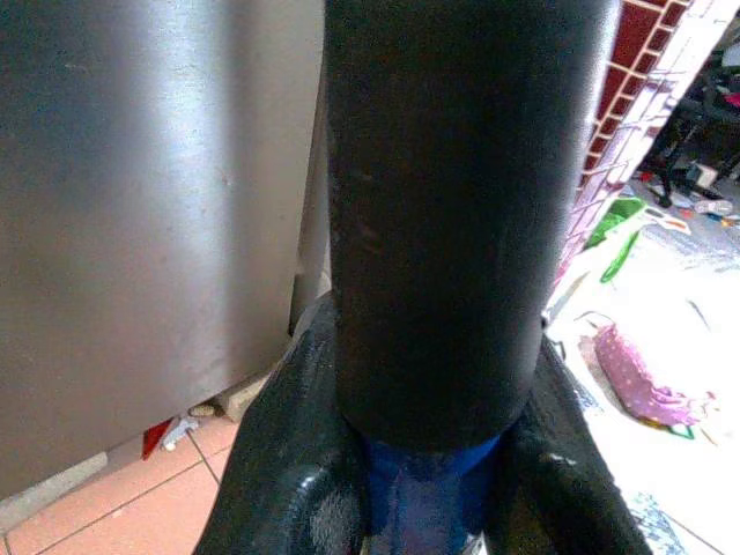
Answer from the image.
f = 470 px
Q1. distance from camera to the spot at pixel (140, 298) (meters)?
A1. around 0.627m

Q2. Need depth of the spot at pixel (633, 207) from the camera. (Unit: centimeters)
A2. around 100.7cm

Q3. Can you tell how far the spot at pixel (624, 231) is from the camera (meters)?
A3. around 1.007m

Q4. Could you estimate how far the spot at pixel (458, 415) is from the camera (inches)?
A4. around 2.3in

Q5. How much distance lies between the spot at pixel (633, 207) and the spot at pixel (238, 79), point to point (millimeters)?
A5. around 859mm

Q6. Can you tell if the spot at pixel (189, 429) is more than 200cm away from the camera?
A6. no

